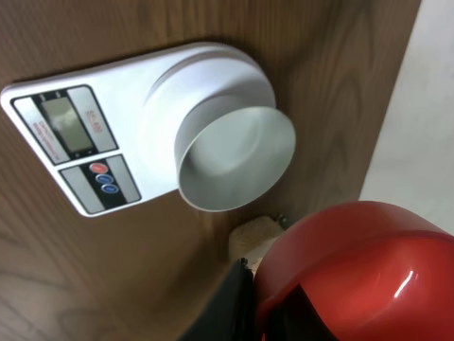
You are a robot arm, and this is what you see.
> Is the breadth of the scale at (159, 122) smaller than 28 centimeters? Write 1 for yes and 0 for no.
1
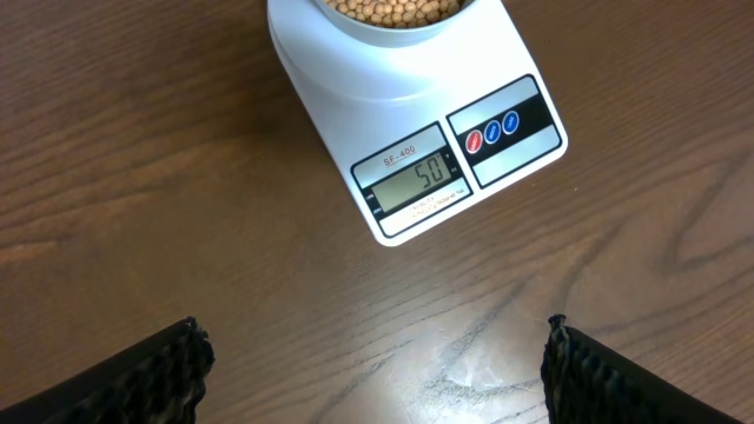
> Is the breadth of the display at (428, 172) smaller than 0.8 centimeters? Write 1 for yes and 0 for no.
0
